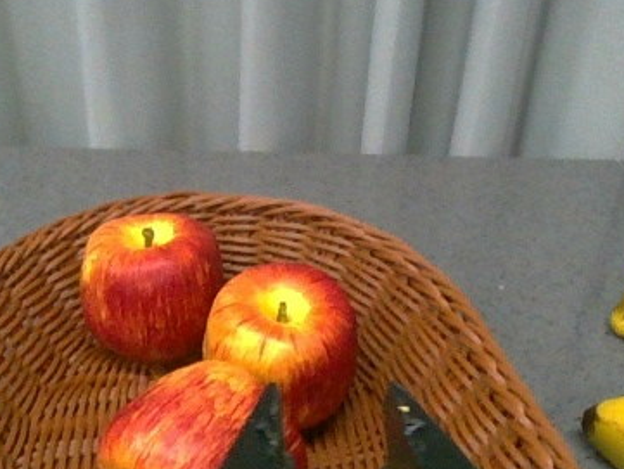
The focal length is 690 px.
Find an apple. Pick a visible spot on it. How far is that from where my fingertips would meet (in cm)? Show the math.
Where the fingertips would meet: at (317, 393), depth ≈ 10.2 cm
Apple: at (151, 270), depth ≈ 30.5 cm
Forward = object depth - fingertip depth = 30.5 - 10.2 = 20.3 cm
Right of the fingertips ≈ -5.6 cm
Down from the fingertips ≈ -1.1 cm
Distance = sqrt(forward^2 + right^2 + down^2) = sqrt(20.3^2 + (-5.6)^2 + (-1.1)^2) = 21.1 cm
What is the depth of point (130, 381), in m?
0.336
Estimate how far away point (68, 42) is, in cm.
59.1
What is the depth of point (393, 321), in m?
0.330
